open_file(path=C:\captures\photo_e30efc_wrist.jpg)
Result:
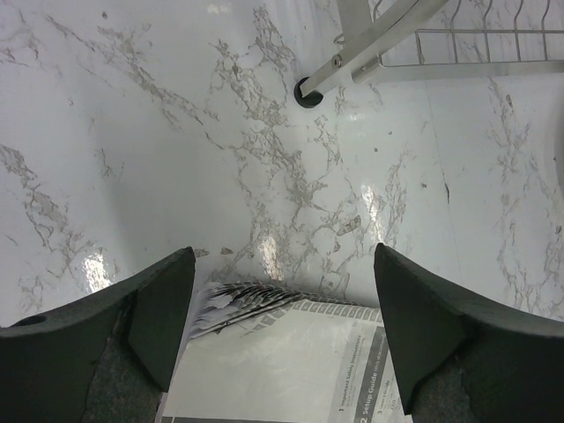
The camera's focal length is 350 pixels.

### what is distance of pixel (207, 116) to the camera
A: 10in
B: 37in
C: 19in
A

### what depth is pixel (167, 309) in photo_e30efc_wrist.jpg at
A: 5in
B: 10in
A

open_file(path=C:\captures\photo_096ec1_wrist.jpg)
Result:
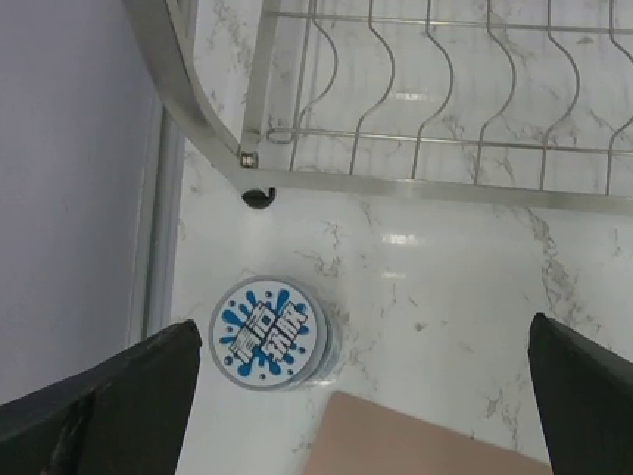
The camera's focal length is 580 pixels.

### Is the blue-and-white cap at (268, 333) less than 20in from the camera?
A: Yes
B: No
A

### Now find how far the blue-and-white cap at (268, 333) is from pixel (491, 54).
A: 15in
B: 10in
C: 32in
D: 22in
B

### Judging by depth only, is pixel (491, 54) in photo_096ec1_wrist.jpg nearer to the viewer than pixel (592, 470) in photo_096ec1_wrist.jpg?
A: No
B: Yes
A

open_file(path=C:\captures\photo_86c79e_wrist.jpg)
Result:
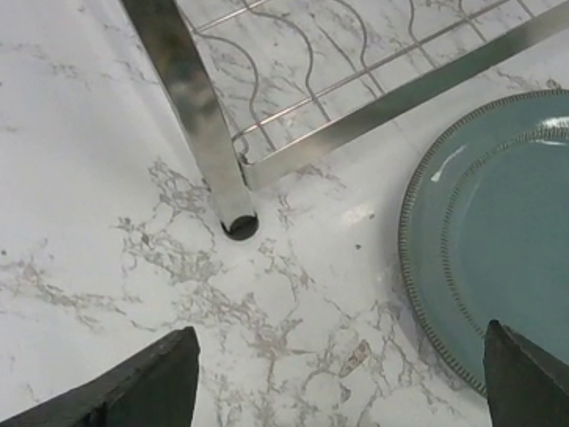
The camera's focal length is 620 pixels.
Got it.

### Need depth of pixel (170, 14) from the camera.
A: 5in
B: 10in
B

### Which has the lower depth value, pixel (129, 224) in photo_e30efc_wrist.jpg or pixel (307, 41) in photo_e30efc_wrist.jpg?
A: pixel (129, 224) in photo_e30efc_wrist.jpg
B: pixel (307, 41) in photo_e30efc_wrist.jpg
A

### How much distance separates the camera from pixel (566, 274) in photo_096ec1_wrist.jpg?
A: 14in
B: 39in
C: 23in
A

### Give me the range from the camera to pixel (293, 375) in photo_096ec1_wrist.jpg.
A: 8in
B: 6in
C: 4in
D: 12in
D

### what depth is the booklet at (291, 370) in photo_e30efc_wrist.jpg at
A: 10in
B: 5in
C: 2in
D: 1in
A

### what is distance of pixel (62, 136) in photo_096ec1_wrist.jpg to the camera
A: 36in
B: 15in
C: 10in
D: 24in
B

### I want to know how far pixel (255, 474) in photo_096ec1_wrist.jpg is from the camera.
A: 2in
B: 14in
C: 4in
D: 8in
B

